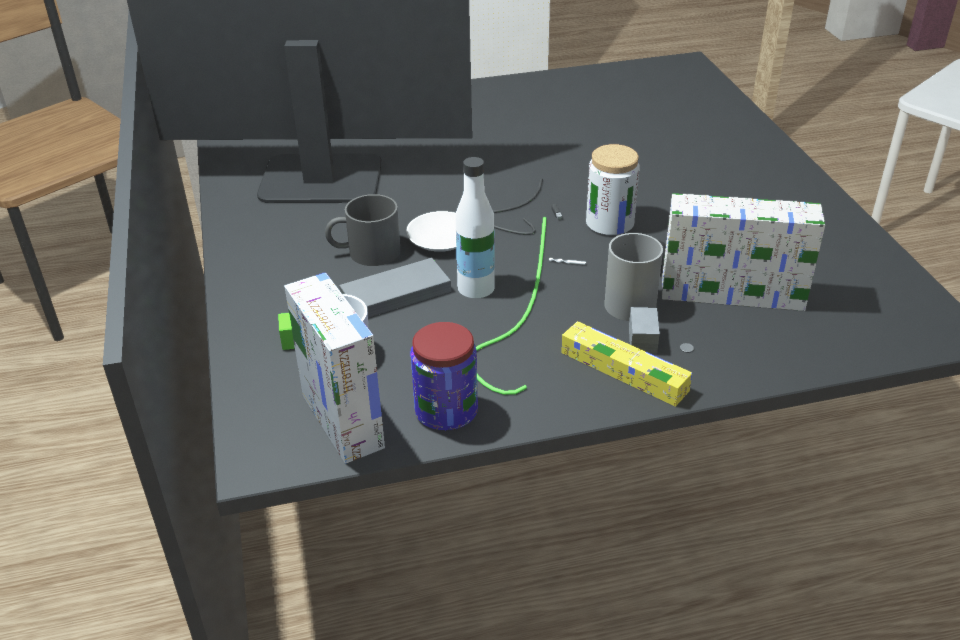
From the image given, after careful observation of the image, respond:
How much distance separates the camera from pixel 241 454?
4.432 feet

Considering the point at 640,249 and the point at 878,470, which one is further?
the point at 878,470

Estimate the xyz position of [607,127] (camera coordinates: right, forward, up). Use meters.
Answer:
(0.261, 2.064, 0.395)

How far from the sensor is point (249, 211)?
6.007 feet

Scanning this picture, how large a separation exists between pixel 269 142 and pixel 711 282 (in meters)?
0.962

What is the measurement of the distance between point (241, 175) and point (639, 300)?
84.2 cm

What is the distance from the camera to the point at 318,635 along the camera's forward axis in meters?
2.035

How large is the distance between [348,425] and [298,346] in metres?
0.140

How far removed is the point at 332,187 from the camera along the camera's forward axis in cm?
187.4

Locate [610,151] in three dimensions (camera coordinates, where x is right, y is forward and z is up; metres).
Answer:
(0.221, 1.704, 0.285)

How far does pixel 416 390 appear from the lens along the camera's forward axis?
135.6cm

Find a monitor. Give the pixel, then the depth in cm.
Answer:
(307, 80), 175.7 cm

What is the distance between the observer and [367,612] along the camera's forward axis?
81.73 inches

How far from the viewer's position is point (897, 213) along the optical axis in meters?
3.233

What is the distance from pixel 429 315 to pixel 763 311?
524 mm

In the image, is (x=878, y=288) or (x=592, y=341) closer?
(x=592, y=341)

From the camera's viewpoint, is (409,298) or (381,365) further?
(409,298)

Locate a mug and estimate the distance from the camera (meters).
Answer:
[632, 276], 1.511 meters

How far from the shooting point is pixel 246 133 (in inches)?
72.94
